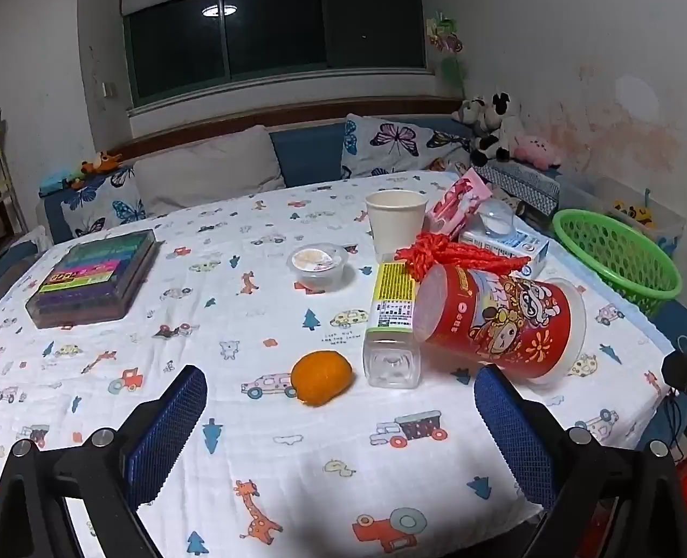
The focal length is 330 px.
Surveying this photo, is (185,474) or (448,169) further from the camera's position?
(448,169)

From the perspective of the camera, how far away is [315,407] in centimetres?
24.9

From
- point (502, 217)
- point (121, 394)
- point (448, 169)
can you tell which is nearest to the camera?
point (121, 394)

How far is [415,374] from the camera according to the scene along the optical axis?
246 mm

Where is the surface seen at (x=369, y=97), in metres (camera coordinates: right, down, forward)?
(0.160, -1.099, 1.801)

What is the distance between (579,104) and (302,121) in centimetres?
131.7

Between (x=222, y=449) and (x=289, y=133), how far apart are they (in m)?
1.35

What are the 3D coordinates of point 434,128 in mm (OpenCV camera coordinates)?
(435, -715, 1423)

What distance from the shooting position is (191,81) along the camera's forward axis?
1.73m

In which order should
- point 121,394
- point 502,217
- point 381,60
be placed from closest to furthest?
point 121,394, point 502,217, point 381,60

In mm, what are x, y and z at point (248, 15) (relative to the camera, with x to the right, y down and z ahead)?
(-608, -1713, 1593)

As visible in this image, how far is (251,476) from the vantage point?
198mm

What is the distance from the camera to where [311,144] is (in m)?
1.35

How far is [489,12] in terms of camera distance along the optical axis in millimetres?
1188

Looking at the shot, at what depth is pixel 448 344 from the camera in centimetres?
20.4

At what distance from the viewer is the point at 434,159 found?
133.4 centimetres

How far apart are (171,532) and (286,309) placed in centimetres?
25.3

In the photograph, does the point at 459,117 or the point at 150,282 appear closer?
the point at 150,282

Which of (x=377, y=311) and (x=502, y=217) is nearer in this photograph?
(x=377, y=311)

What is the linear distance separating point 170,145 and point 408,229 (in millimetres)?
1560

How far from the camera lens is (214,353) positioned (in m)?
0.30

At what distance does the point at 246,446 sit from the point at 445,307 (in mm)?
174

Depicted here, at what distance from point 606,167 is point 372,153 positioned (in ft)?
3.17
